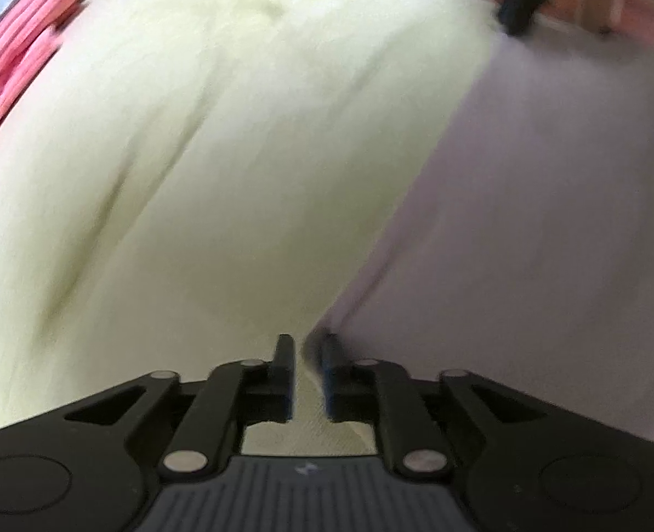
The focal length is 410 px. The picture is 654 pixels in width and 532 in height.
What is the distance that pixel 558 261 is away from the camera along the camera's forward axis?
0.15m

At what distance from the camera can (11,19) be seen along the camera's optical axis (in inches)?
12.53

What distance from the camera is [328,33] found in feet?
0.78

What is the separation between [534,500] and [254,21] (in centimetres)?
32.2

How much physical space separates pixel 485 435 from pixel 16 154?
0.51 m

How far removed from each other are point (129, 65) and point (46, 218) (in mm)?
158

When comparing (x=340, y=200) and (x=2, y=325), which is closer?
(x=340, y=200)

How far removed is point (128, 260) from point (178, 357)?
0.08 m

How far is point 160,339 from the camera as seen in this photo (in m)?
0.22

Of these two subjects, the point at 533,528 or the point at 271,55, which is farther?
the point at 271,55

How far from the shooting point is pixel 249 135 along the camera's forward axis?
0.765 feet

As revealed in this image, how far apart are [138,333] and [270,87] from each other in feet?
0.56

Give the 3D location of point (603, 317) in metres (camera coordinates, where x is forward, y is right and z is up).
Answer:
(0.140, 0.114, -0.022)

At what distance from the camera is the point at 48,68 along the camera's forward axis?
38.9 centimetres

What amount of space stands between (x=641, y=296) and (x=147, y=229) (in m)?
0.27

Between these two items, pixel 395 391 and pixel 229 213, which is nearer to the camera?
pixel 395 391

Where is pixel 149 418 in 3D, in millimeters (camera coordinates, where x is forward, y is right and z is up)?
(72, -35, -31)

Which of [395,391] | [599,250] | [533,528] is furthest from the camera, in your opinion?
[599,250]

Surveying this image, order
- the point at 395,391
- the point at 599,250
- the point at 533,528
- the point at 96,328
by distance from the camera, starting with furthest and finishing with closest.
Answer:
1. the point at 96,328
2. the point at 599,250
3. the point at 395,391
4. the point at 533,528

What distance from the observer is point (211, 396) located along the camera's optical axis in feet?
0.28

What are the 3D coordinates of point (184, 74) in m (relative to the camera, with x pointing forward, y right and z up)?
(0.274, -0.108, 0.145)

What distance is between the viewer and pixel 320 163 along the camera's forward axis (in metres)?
0.21

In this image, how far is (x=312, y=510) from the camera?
49 millimetres
